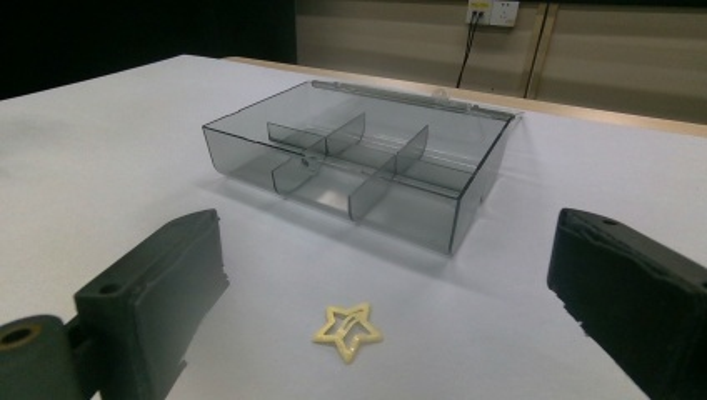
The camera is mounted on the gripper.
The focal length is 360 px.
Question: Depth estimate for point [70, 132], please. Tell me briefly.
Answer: I'd say 35.9 centimetres.

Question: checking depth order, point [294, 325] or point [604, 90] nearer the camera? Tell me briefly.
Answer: That's point [294, 325].

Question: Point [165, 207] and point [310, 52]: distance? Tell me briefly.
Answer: Best guess: 166.1 centimetres.

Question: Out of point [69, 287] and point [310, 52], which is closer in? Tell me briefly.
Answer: Point [69, 287], by the look of it.

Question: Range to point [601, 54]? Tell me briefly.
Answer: Somewhere near 116.3 centimetres.

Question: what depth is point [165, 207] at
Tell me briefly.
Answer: Approximately 24.7 centimetres.

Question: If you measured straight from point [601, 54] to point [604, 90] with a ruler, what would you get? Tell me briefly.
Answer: Around 12.0 centimetres.

